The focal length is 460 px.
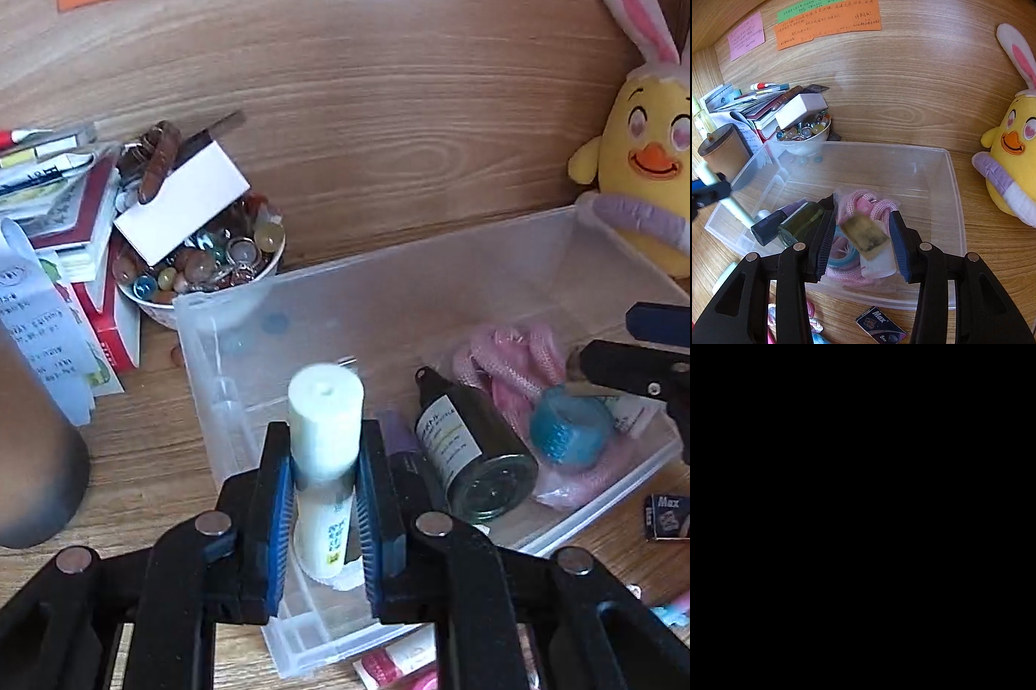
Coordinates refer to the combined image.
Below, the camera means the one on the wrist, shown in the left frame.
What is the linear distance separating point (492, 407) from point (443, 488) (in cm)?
4.4

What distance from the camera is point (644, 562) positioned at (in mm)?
180

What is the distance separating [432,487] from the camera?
0.173 metres

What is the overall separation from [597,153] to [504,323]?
209mm

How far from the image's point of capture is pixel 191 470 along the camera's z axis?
0.226 m

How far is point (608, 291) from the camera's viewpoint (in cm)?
26.4

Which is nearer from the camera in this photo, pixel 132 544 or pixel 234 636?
pixel 234 636

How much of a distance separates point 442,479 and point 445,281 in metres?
0.122

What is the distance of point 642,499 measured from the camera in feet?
0.671

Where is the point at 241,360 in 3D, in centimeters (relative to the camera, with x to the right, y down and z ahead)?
(-5.6, 0.8, 24.5)

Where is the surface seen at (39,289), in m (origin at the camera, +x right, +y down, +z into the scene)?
(-0.148, -0.025, 0.186)

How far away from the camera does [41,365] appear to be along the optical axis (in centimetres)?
22.1

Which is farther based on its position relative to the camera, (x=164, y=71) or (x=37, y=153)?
(x=164, y=71)

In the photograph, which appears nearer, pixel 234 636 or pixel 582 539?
pixel 234 636

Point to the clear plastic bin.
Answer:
(401, 278)

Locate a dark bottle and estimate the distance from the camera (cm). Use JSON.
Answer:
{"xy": [464, 442], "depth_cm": 17.9}

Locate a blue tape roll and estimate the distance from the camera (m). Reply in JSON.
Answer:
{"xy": [568, 428], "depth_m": 0.181}

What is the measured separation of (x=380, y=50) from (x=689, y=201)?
25.0cm

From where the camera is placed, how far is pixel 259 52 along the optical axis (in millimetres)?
244

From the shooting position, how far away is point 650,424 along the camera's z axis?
184 millimetres
